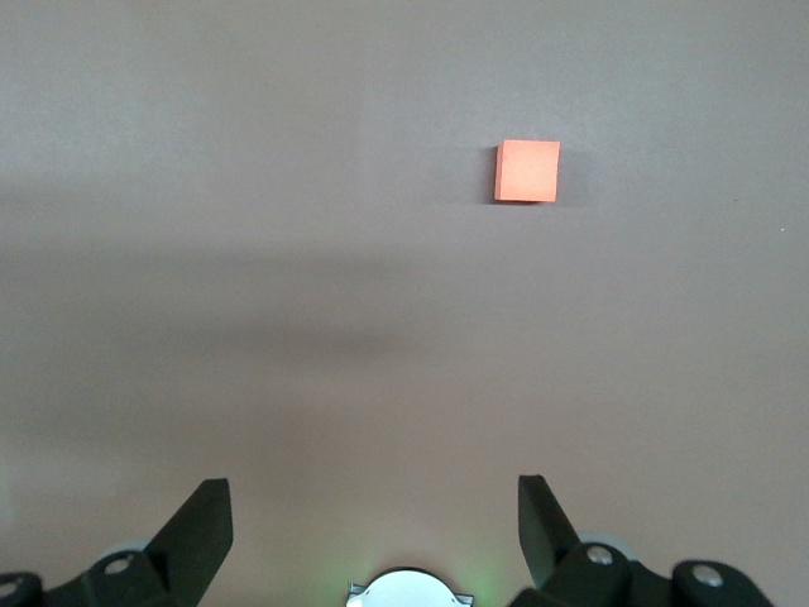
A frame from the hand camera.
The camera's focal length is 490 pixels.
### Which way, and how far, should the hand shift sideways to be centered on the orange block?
14 cm to the right

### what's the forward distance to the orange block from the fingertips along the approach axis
38 cm

